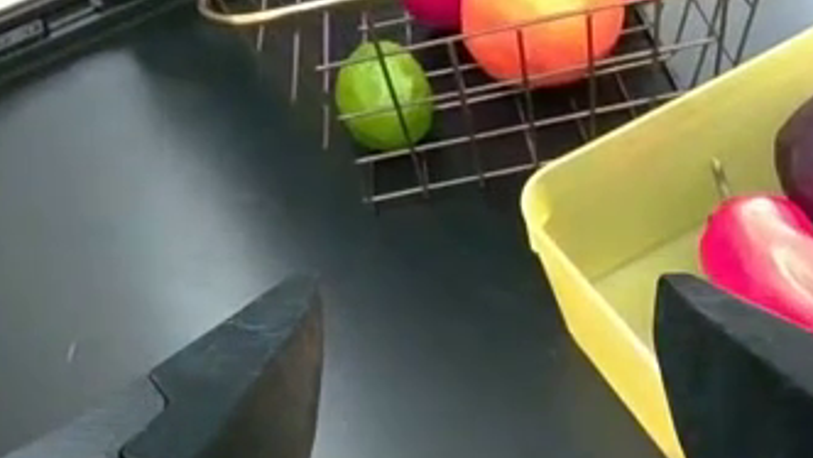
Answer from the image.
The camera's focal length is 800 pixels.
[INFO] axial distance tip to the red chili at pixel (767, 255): 5.9 in
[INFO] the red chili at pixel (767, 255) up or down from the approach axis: down
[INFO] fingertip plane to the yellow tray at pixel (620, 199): 7.0 in
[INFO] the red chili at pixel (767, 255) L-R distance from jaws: 4.0 in to the right
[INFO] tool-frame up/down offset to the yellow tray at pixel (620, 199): 2.2 in down
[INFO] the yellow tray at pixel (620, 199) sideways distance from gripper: 2.3 in to the right
